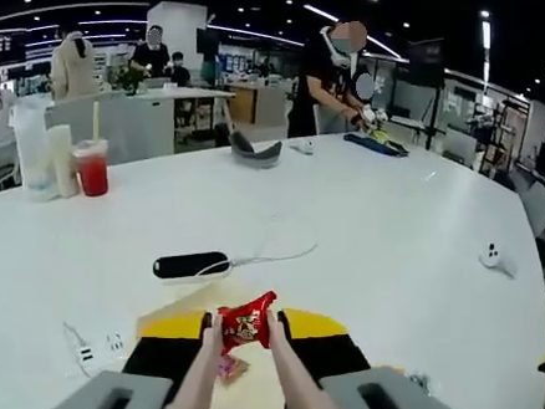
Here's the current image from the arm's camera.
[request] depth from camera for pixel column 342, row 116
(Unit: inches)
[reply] 57.2 inches
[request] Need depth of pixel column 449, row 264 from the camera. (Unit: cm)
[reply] 47.6 centimeters
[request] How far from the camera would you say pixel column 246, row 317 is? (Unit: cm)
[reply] 11.1 centimeters
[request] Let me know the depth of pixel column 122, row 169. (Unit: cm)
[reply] 67.7 centimeters
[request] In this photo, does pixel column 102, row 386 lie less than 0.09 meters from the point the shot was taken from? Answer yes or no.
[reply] yes
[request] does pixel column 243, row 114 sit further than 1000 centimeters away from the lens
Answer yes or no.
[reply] no
